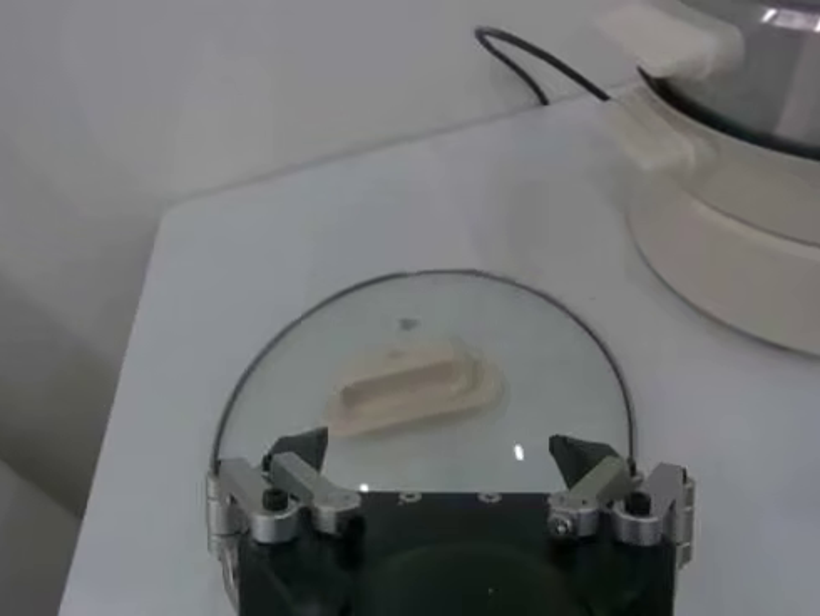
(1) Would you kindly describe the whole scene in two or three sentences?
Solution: A round glass lid with a dark rim lies on a smooth surface, just beyond a black gripper with metal linkages. Part of a rounded, pot-like appliance is visible at the upper right, with a dark cable behind it near the wall.
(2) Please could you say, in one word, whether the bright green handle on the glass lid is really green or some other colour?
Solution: Cream
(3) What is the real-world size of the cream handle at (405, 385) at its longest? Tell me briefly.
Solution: 10.8 cm end to end.
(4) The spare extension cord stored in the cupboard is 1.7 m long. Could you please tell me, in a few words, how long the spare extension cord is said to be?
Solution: 1.7 m long
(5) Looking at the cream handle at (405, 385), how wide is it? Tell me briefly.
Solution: 4.5 cm, roughly.
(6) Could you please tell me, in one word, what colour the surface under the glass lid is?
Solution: White
